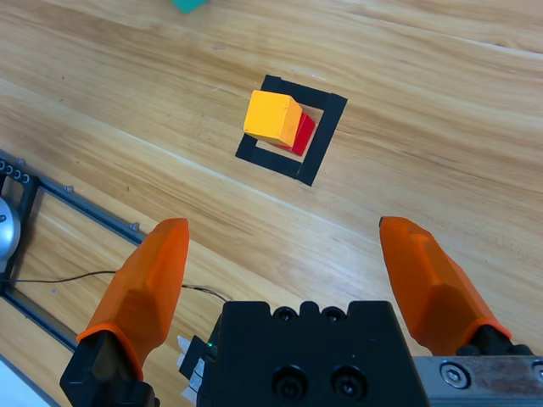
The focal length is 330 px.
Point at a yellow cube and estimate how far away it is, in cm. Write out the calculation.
Location: (274, 114)
Edge pixels: (248, 111), (297, 123)
Span in the image = √((297 - 248)² + (123 - 111)²) = 50 px
Actual span ≈ 4.9 cm
Distance from the camera = focal length × actual span / span in the image = 330 × 4.9 / 50 = 32.3 cm
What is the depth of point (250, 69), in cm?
39.9
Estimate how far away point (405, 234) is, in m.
0.122
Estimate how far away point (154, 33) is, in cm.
44.8
